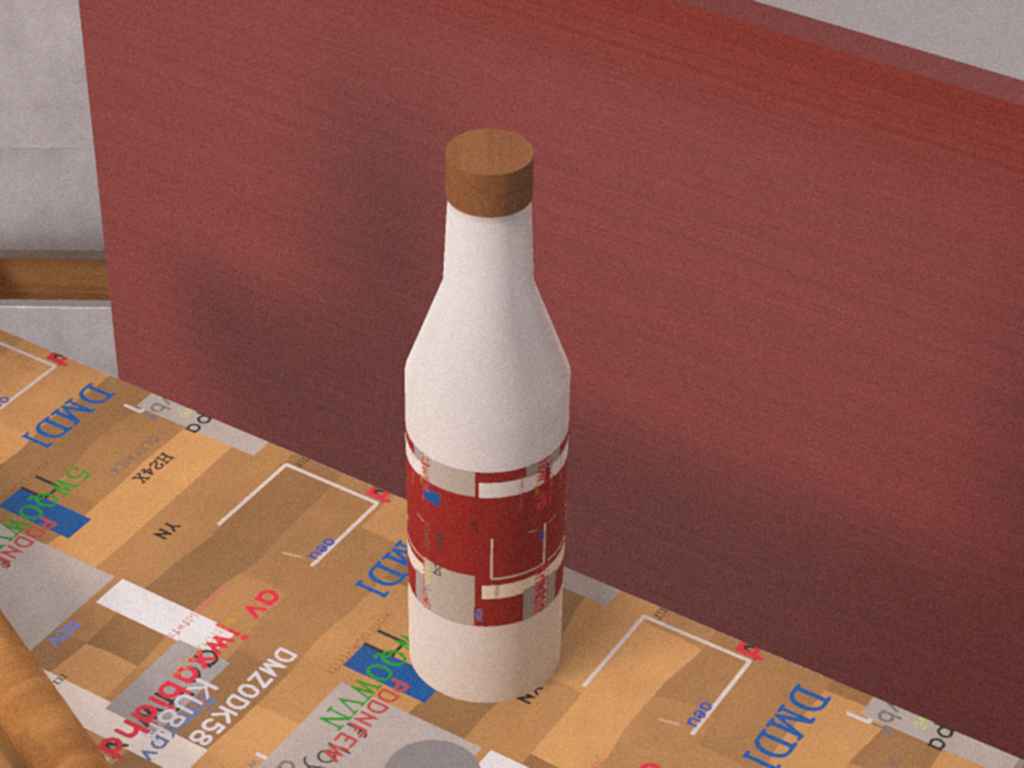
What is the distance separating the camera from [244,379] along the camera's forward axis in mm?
1390

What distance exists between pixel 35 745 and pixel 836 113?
448mm

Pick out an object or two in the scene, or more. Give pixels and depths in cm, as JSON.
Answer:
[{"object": "bottle", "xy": [486, 442], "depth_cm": 85.6}]

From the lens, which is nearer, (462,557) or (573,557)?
(462,557)

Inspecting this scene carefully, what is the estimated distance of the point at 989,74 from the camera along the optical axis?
1.037 m

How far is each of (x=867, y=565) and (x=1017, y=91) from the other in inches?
11.01

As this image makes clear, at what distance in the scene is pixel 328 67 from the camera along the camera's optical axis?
4.018 feet

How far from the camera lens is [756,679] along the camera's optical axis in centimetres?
94.6

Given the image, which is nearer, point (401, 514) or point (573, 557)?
point (401, 514)

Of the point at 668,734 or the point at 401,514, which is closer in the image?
the point at 668,734

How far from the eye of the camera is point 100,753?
0.882 meters

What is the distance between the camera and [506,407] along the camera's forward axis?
0.849 metres

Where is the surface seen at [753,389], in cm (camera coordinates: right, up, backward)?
(11.8, -0.3, -118.2)

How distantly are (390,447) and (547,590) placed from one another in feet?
1.469

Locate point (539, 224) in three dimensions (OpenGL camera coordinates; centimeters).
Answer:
(1.4, 7.9, -120.2)

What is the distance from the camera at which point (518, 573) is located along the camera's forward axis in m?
0.897

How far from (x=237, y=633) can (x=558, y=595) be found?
0.134 m

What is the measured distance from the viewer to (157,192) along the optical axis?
4.417ft
